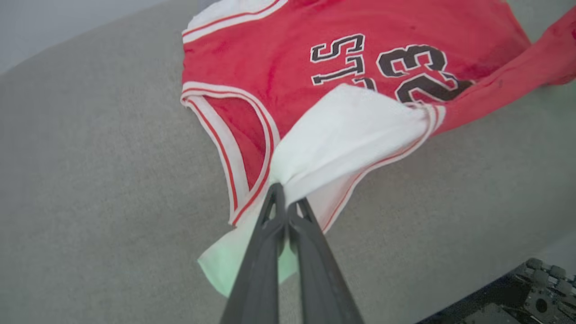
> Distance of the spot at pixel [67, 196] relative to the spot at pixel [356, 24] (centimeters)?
Approximately 40.2cm.
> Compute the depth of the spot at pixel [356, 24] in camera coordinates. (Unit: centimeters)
Approximately 27.5cm.
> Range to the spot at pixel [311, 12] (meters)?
Approximately 0.282m.
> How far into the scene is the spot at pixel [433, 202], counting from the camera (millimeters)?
Approximately 224mm.
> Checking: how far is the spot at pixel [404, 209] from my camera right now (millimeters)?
Approximately 223mm.
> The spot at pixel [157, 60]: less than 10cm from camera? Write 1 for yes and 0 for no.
0
